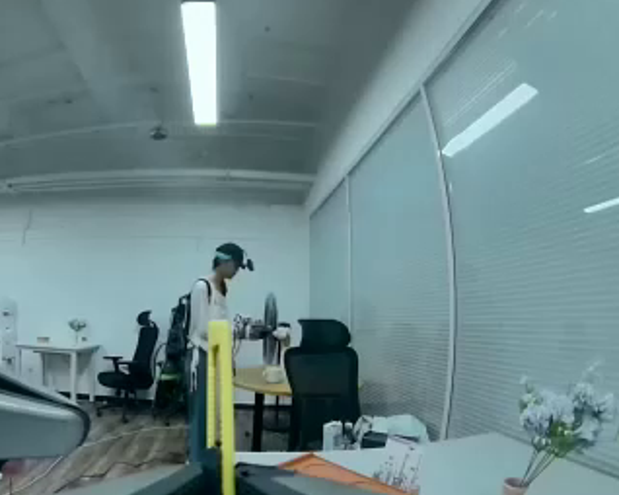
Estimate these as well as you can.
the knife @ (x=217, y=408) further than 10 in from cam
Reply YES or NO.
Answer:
NO
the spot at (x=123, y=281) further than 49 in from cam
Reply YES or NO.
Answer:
YES
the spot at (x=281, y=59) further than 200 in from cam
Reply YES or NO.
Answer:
NO
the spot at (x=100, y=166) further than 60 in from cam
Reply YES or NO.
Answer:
YES
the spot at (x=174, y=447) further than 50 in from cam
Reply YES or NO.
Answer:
YES
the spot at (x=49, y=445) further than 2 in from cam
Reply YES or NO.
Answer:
YES
